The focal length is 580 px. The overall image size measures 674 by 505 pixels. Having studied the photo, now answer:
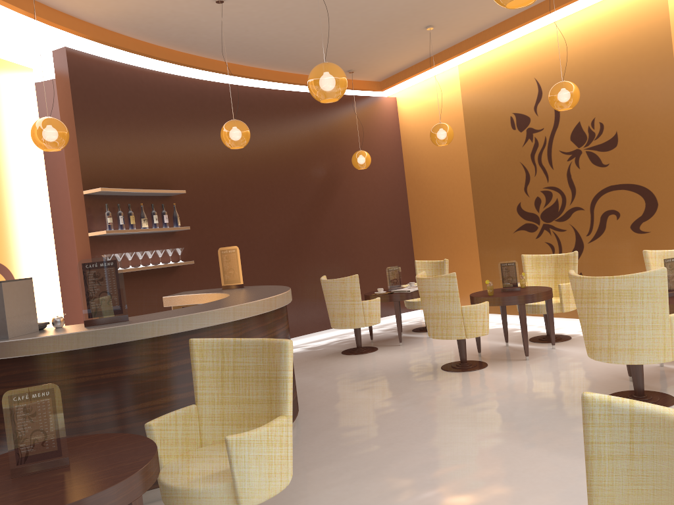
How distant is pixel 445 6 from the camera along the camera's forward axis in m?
6.75

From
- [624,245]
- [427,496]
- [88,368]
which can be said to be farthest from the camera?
[624,245]

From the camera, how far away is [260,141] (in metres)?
8.44

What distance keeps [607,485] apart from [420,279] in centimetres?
458

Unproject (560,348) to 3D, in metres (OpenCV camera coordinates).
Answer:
(2.45, 1.05, 6.41)

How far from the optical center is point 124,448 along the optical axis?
8.08 ft

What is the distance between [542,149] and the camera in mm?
7683

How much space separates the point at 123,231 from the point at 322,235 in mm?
3493

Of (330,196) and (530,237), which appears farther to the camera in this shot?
(330,196)

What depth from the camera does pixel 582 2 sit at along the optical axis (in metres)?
6.77

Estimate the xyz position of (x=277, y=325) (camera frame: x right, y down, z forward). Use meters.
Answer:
(-0.45, 0.55, 4.41)

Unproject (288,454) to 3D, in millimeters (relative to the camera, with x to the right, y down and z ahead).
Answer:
(-223, 932, 2696)

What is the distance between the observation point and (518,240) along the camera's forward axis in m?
8.17

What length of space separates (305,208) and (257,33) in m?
2.81

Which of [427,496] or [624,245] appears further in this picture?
[624,245]

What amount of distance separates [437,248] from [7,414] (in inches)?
312

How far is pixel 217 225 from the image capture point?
7807mm

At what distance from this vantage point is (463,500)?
3.11 m

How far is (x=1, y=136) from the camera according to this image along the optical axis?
6.14 meters

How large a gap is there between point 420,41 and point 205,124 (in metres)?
3.11

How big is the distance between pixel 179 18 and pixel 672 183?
560 centimetres

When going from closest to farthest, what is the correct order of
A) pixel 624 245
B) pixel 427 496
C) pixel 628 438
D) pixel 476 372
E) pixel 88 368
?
1. pixel 628 438
2. pixel 427 496
3. pixel 88 368
4. pixel 476 372
5. pixel 624 245

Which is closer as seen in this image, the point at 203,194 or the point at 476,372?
the point at 476,372
